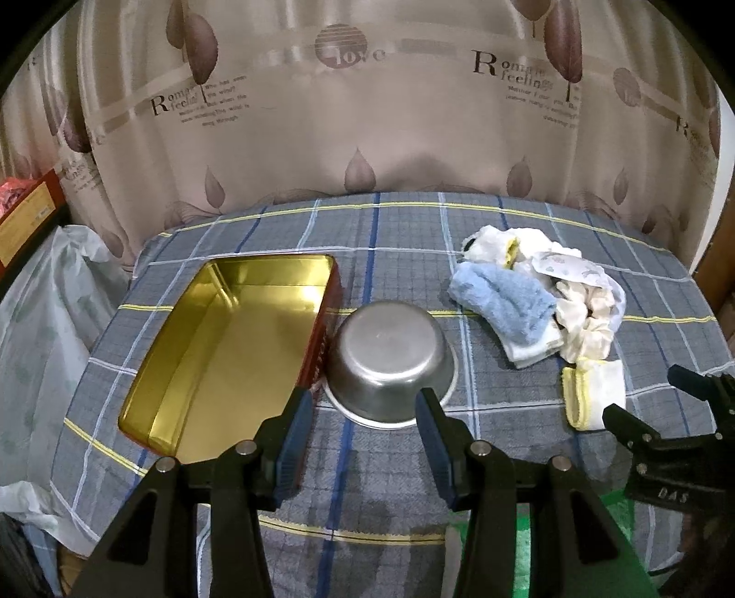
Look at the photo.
The camera depth at the spot at (571, 282) is 0.228 m.
The camera depth at the spot at (316, 521) is 0.169 m.
The camera depth at the spot at (197, 154) is 0.395 m.
The camera depth at the spot at (582, 182) is 0.375 m.
The camera depth at the spot at (416, 518) is 0.167 m.
The camera depth at the spot at (235, 541) is 0.042 m.
As far as I can tell, the spot at (549, 392) is 0.219 m from the camera.
The direct distance between the spot at (416, 518) and the spot at (549, 392) works out to 0.165 m.
